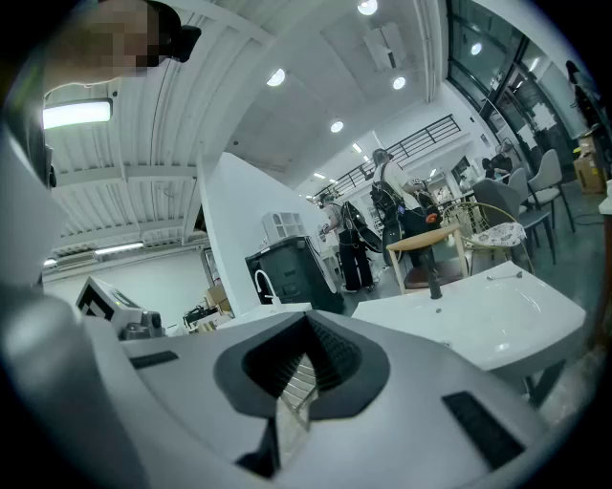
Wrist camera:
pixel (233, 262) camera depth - 1.4 m
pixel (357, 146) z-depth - 5.5 m
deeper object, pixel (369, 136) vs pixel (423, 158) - pixel (369, 136)
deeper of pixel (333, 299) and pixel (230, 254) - pixel (333, 299)
